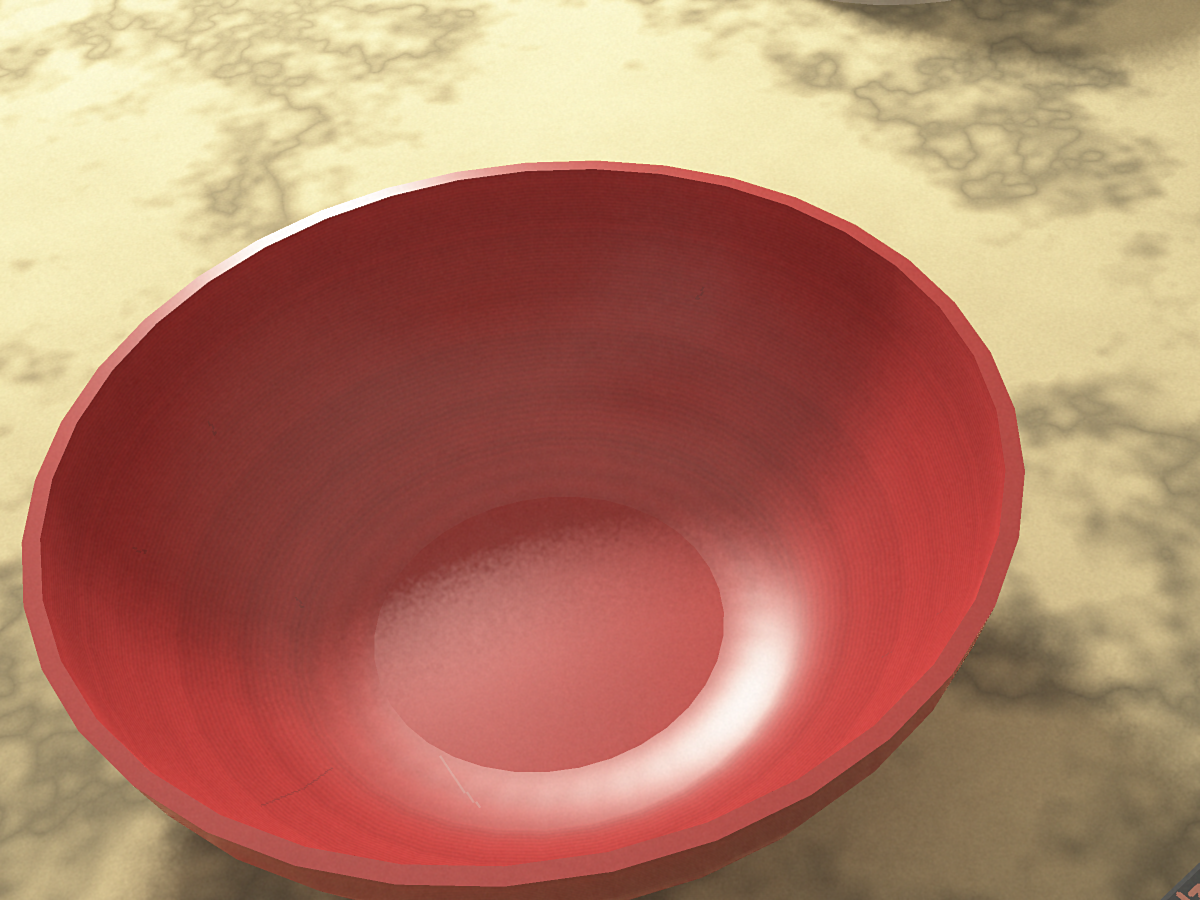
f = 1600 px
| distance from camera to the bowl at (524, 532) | 0.317 meters. |
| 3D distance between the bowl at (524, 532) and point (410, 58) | 0.195 meters. |
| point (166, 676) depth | 0.273 meters. |
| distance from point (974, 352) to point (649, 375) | 0.078 meters. |
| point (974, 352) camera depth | 0.273 meters. |
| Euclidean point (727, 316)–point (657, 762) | 0.095 meters. |
